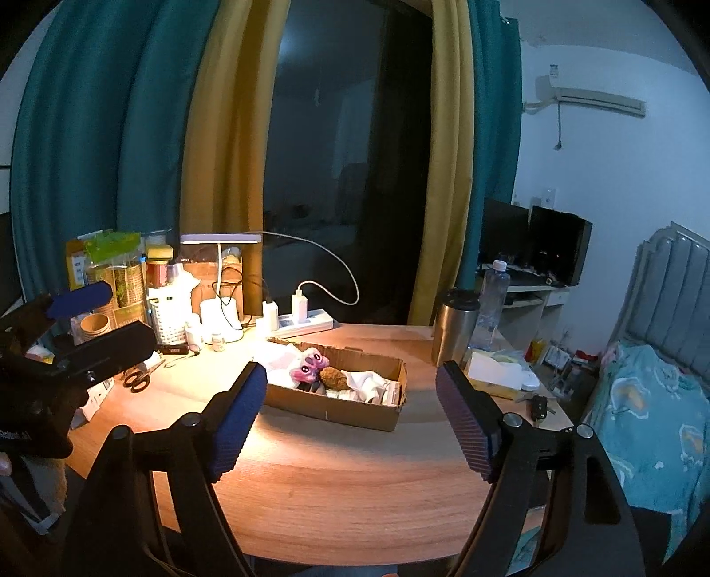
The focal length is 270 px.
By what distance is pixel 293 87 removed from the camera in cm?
89.1

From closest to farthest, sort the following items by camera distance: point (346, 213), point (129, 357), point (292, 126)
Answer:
point (129, 357) < point (292, 126) < point (346, 213)

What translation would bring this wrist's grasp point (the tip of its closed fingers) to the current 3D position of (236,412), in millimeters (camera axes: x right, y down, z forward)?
(-43, 8, -43)

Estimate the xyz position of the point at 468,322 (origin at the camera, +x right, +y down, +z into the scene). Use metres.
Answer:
(0.236, 0.065, 0.509)

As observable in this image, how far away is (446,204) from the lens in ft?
3.31

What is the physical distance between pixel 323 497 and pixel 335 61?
4.848ft

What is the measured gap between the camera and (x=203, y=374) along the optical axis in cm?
47.5

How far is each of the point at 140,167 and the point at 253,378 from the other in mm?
788

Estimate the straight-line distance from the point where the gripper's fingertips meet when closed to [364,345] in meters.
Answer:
0.52

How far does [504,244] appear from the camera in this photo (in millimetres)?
1512

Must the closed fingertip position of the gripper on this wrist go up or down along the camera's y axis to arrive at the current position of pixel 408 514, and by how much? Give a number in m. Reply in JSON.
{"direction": "down", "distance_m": 0.252}

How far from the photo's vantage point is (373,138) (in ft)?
3.76

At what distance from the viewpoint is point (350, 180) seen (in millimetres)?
1153

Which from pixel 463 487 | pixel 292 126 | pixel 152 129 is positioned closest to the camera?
pixel 463 487

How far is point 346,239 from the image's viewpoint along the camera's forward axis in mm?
1193

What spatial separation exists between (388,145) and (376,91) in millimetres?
292

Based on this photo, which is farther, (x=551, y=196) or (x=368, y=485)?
(x=551, y=196)

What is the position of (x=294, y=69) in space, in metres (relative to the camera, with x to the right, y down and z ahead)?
(-0.236, -0.931, 0.858)

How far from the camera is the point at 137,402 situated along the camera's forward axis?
0.36 meters

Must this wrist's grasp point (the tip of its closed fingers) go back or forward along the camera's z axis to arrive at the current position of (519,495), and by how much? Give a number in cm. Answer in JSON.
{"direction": "back", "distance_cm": 8.4}

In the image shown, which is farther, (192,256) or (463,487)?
(192,256)

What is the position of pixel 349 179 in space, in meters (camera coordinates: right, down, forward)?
(-0.005, -0.491, 1.153)

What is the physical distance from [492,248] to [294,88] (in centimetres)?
137.6

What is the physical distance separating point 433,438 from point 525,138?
225.0cm

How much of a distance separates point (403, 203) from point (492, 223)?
0.64 meters

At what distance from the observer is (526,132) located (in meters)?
1.57
